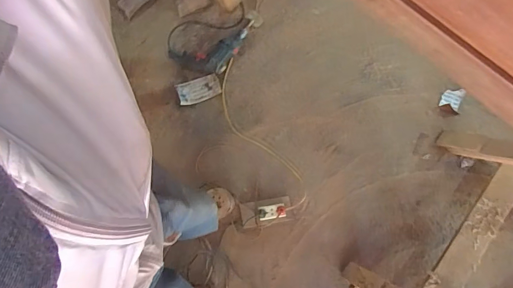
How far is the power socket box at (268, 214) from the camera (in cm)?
142.1
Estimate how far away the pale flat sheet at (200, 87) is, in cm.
155.4
